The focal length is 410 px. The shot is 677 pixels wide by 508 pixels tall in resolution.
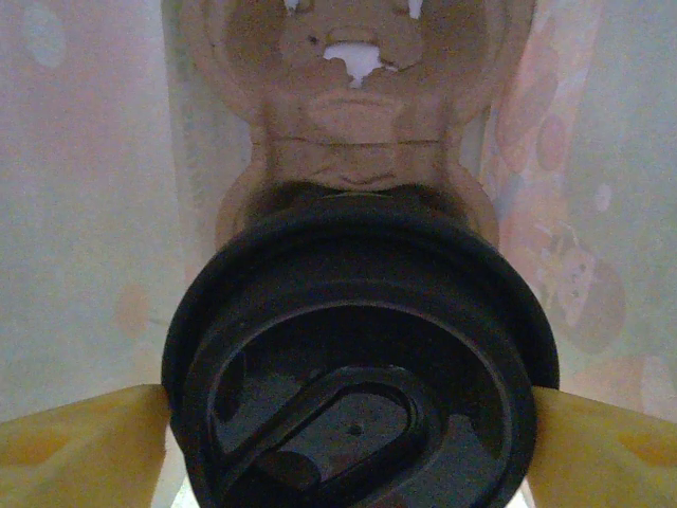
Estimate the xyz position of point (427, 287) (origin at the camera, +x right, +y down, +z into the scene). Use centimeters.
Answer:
(1.6, 0.7, 7.9)

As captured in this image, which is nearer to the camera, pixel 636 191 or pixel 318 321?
pixel 318 321

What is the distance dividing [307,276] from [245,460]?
1.73 inches

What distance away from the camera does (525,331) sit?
97 millimetres

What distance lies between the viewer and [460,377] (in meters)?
0.085

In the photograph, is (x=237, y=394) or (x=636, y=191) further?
(x=636, y=191)

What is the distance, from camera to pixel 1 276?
20.1cm

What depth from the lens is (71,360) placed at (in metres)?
0.223

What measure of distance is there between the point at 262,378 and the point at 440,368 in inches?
1.45

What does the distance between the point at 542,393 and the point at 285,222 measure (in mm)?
65

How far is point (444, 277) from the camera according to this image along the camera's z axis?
85 millimetres

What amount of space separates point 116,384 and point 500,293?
0.727ft

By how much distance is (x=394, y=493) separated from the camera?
0.299 feet

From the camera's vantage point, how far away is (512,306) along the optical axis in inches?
3.72

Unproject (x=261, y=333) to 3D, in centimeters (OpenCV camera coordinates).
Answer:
(-1.6, 1.7, 8.3)

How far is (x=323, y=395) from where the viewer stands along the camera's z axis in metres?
0.085

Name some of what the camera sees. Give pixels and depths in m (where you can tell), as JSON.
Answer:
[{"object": "takeout coffee", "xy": [360, 372], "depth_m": 0.084}, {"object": "pulp carrier", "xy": [360, 128]}]
